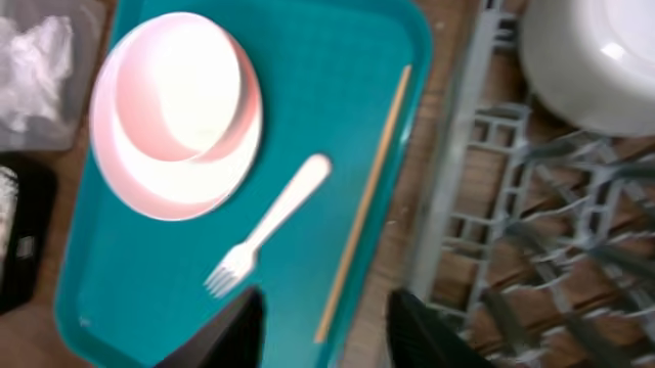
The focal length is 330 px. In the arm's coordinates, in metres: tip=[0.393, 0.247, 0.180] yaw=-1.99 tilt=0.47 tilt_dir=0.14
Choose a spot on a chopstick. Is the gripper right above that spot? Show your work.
Chopstick: at (368, 194)
Spot straight below the gripper: (380, 221)
Offset right in the image ≈ -0.011 m
Offset up in the image ≈ 0.020 m
Image right, in the arm's axes = (cos(yaw), sin(yaw)) = (cos(-1.99), sin(-1.99)) = (-0.407, -0.913)
Image up, in the arm's axes = (-sin(yaw), cos(yaw)) = (0.913, -0.407)
Move = offset right × image right + offset up × image up = -0.011 × (-0.407, -0.913) + 0.020 × (0.913, -0.407) = (0.023, 0.002) m
New position = tip + move = (0.393, 0.247) + (0.023, 0.002) = (0.416, 0.249) m
Distance to move = √(0.023² + 0.002²) = 0.023 m
Lined up (within 0.02 m)? 0.023 ≥ 0.02, so no
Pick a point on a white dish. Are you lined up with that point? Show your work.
White dish: at (604, 51)
Spot straight below the gripper: (380, 221)
Offset right in the image ≈ 0.108 m
Offset up in the image ≈ 0.094 m
Image right, in the arm's axes = (cos(yaw), sin(yaw)) = (cos(-1.99), sin(-1.99)) = (-0.407, -0.913)
Image up, in the arm's axes = (-sin(yaw), cos(yaw)) = (0.913, -0.407)
Move = offset right × image right + offset up × image up = 0.108 × (-0.407, -0.913) + 0.094 × (0.913, -0.407) = (0.042, -0.137) m
New position = tip + move = (0.393, 0.247) + (0.042, -0.137) = (0.435, 0.110) m
Distance to move = √(0.042² + (-0.137)²) = 0.143 m
Lined up (within 0.02 m)? 0.143 ≥ 0.02, so no
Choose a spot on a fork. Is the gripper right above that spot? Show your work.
Fork: at (271, 219)
Spot straight below the gripper: (380, 221)
Offset right in the image ≈ -0.095 m
Offset up in the image ≈ -0.004 m
Image right, in the arm's axes = (cos(yaw), sin(yaw)) = (cos(-1.99), sin(-1.99)) = (-0.407, -0.913)
Image up, in the arm's axes = (-sin(yaw), cos(yaw)) = (0.913, -0.407)
Move = offset right × image right + offset up × image up = -0.095 × (-0.407, -0.913) + (-0.004) × (0.913, -0.407) = (0.035, 0.088) m
New position = tip + move = (0.393, 0.247) + (0.035, 0.088) = (0.428, 0.335) m
Distance to move = √(0.035² + 0.088²) = 0.095 m
Lined up (within 0.02 m)? 0.095 ≥ 0.02, so no
